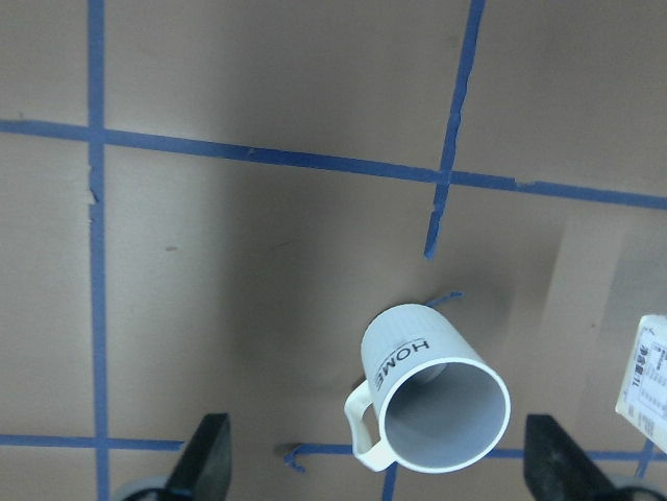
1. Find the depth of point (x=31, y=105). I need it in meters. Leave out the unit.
0.379
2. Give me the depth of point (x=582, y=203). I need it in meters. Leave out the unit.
0.441
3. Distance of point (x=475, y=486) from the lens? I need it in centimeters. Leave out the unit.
50.2
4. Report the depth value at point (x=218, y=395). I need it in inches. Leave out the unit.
17.6
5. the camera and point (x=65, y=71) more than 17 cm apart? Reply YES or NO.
YES
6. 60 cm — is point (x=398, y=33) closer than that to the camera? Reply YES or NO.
YES
